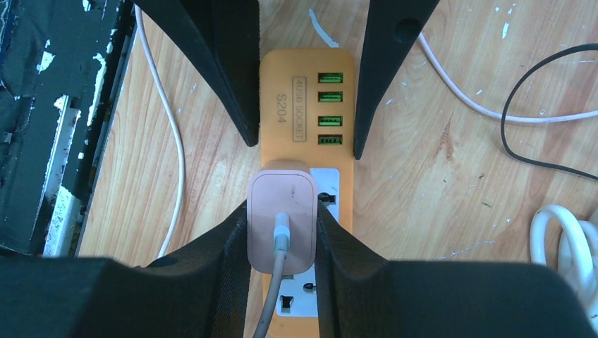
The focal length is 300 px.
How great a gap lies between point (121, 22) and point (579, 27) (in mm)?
273

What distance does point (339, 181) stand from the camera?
0.517ft

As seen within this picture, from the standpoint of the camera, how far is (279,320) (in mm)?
168

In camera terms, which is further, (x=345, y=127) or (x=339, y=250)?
(x=345, y=127)

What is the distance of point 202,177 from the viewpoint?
19.2 cm

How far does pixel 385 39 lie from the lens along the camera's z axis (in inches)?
3.73

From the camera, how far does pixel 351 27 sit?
180 mm

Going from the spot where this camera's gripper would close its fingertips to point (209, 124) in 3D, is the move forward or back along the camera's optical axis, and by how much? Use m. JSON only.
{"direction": "forward", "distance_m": 0.039}

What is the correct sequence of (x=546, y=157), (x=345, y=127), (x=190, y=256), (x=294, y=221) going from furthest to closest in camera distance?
(x=546, y=157) > (x=345, y=127) > (x=294, y=221) > (x=190, y=256)

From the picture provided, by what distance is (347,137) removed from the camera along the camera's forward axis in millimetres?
154

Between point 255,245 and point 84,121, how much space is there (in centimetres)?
15.1

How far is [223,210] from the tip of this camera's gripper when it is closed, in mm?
61

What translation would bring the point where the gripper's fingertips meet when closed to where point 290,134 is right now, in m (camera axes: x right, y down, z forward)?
(0.003, -0.036, 0.006)

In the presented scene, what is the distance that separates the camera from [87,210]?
0.652 feet

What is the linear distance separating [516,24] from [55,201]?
30.8cm

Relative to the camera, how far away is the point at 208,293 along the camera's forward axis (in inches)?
2.71

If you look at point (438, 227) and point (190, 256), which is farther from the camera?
point (438, 227)

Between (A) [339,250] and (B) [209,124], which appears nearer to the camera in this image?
(A) [339,250]

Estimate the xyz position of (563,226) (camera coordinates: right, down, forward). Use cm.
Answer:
(14.6, 3.2, 16.4)

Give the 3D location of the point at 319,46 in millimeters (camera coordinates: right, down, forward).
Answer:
(14, -72, 182)

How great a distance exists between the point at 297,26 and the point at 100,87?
0.128 meters

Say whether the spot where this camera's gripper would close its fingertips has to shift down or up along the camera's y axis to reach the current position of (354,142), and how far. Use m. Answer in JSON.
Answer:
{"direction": "up", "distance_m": 0.032}

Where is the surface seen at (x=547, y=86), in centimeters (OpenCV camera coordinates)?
(15.1, -4.9, 18.0)

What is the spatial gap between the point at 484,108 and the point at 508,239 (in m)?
0.084

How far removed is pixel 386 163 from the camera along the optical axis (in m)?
0.188

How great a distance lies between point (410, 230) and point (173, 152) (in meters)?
0.158

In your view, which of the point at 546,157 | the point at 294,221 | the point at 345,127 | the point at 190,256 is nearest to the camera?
the point at 190,256
